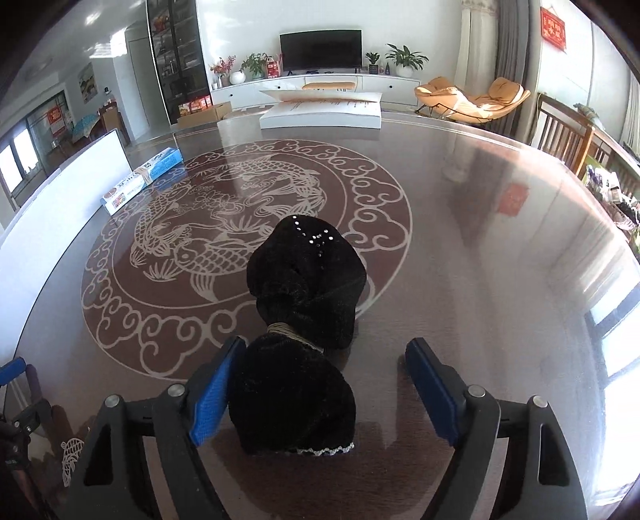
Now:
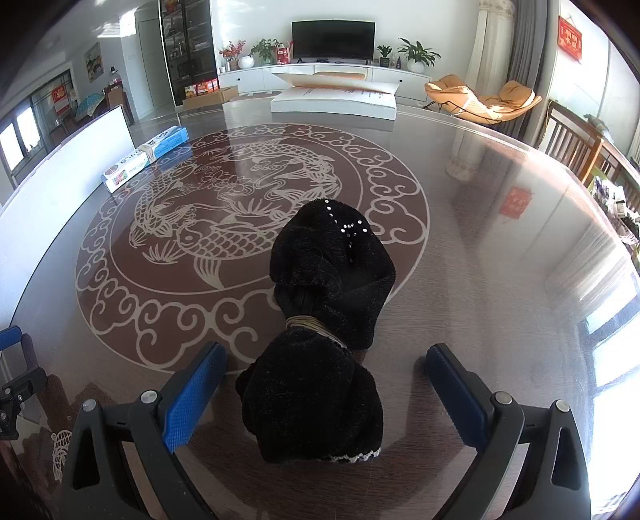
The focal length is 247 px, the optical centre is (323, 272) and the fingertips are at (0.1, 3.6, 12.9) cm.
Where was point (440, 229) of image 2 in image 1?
[430, 232]
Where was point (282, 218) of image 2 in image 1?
[269, 233]
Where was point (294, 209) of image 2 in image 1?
[275, 225]
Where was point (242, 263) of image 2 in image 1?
[234, 277]
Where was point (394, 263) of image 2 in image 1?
[367, 268]
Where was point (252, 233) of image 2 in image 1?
[243, 249]
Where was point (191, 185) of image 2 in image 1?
[186, 206]
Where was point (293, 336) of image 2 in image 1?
[265, 341]
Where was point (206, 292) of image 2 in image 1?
[202, 305]
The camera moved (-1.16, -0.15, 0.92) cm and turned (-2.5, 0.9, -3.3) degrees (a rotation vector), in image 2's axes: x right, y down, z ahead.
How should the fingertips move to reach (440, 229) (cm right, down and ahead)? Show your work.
In image 1: (430, 232)
Lens distortion: too large to triangulate
Estimated depth ≈ 16.9 cm
Right of the camera ≈ 8.8 cm
Down from the camera ≈ -3.2 cm
From the fingertips = (right, down, depth) - fingertips = (8.8, -3.2, 16.9) - (0.1, 3.6, 12.9) = (8.7, -6.8, 4.0) cm
Is that point where the fingertips would close? no
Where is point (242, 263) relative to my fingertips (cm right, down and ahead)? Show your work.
In image 1: (234, 277)
Lens distortion: too large to triangulate
Estimated depth ≈ 15.0 cm
Right of the camera ≈ -5.1 cm
Down from the camera ≈ -0.6 cm
From the fingertips = (right, down, depth) - fingertips = (-5.1, -0.6, 15.0) - (0.1, 3.6, 12.9) = (-5.2, -4.2, 2.1) cm
Is that point where the fingertips would close? no
